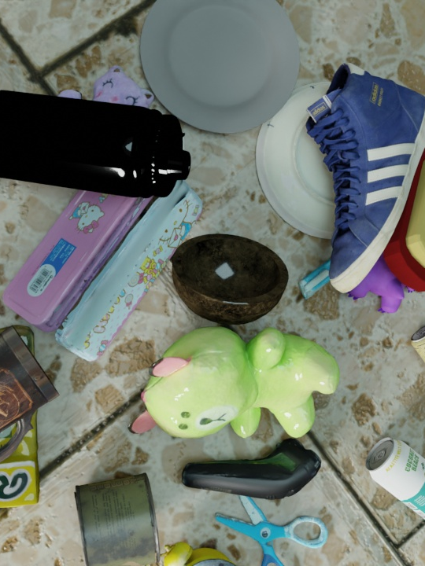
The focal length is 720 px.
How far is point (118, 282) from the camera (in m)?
0.72
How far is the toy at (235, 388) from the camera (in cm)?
75.1
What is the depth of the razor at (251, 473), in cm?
78.8
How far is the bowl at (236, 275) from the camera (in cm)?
76.0
